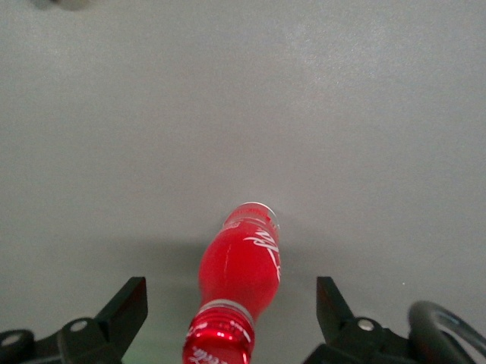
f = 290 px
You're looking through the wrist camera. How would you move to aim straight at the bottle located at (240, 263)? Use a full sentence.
Lining the jaws up with the bottle located at (240, 263) requires a translation of 0.007 metres right and 0.013 metres up.
